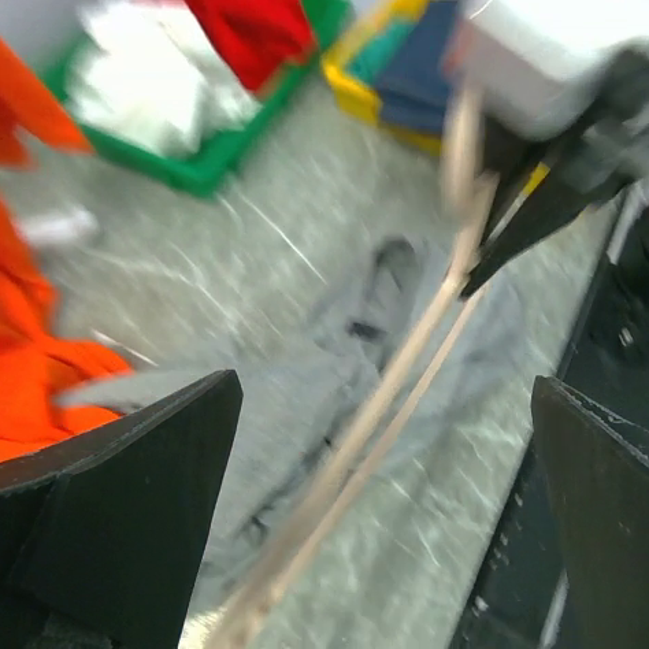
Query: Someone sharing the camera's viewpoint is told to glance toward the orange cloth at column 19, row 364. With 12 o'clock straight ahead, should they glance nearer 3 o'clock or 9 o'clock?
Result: 9 o'clock
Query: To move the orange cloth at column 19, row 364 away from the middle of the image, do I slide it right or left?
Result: left
